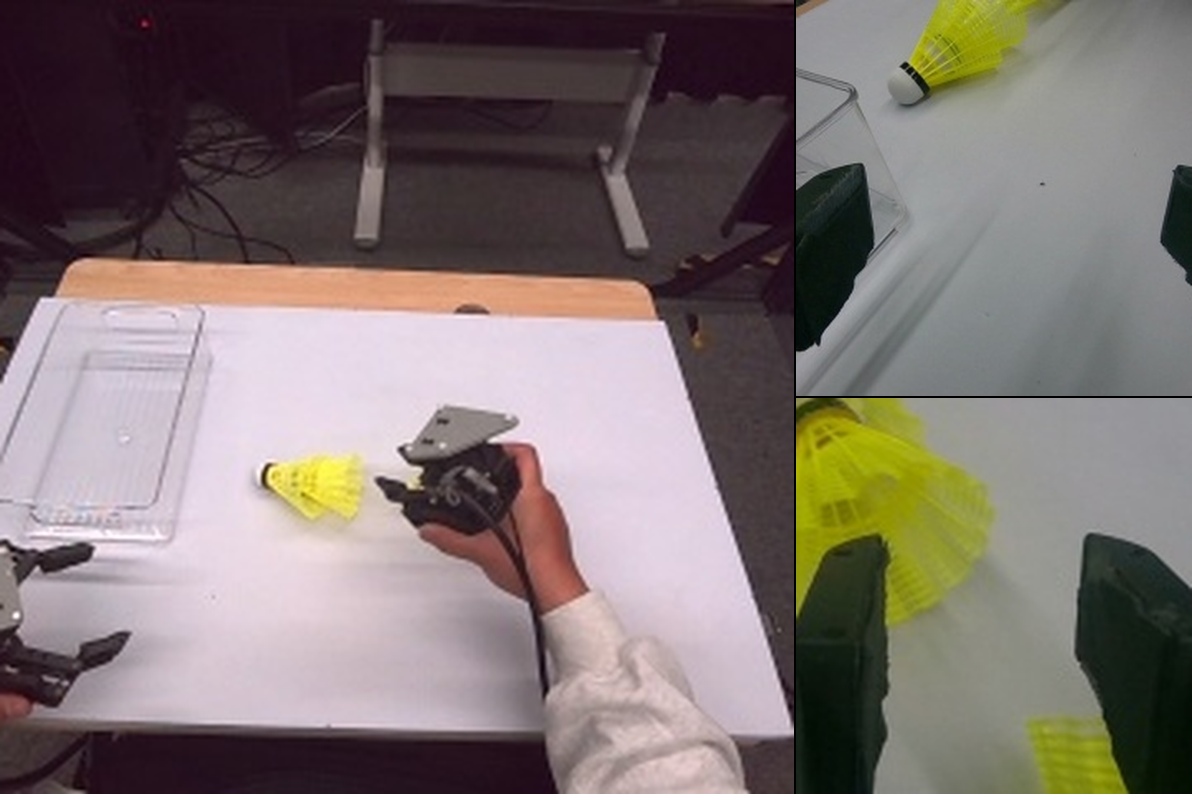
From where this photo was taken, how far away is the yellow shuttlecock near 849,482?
about 17.6 cm
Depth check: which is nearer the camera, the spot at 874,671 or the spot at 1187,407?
the spot at 874,671
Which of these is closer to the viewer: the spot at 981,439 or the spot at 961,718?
the spot at 961,718
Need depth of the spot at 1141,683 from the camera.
about 8.2 cm
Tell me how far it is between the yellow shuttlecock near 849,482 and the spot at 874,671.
about 10.5 cm
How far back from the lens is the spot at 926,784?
about 17.5 cm
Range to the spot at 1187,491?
about 25.6 cm
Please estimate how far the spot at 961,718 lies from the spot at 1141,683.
about 11.2 cm
